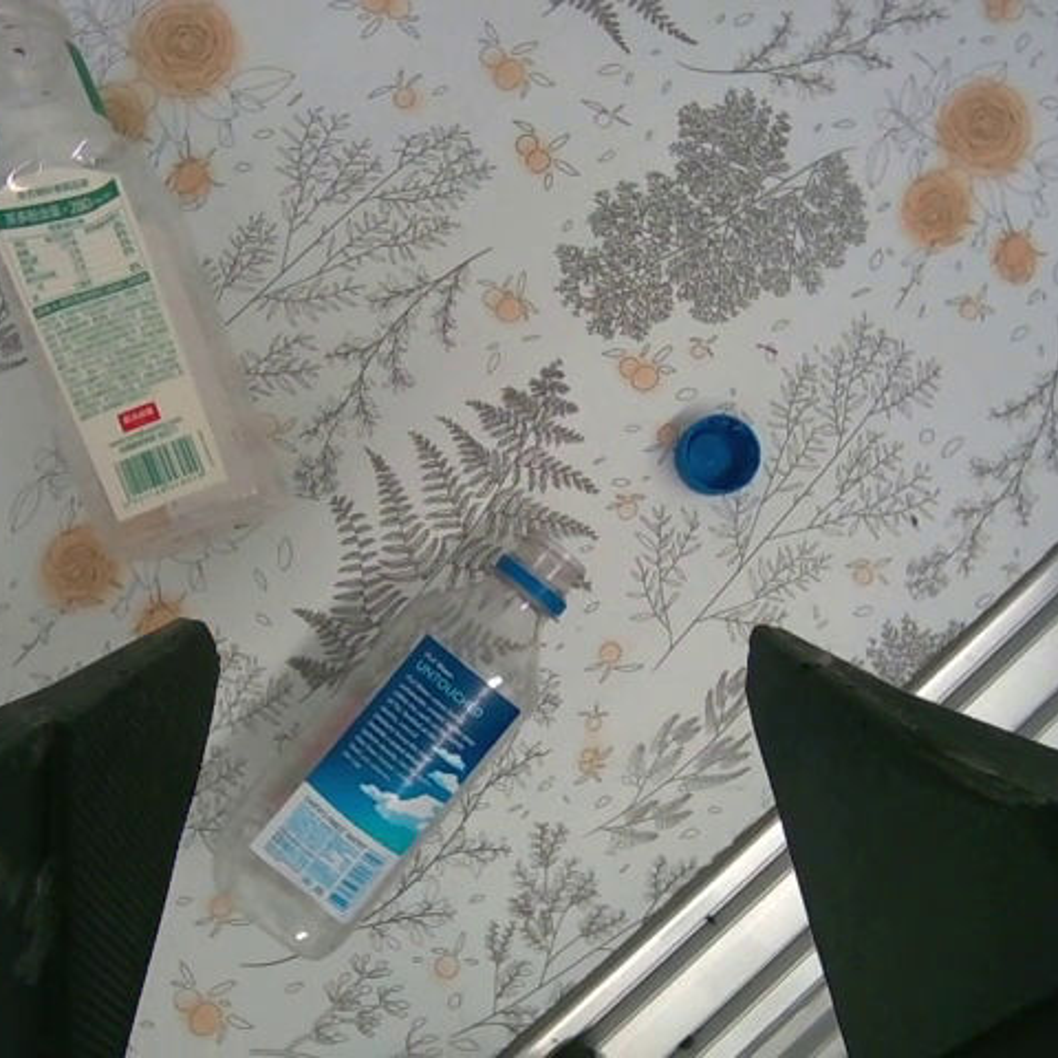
The true width of the loose blue cap located at x=717, y=450 is 3.4cm.
The blue-label bottle located at x=402, y=761 appears at a camera distance of 27.7cm.
Checking the loose blue cap located at x=717, y=450 against the white-and-green bottle located at x=104, y=331, the one with less depth is the white-and-green bottle.
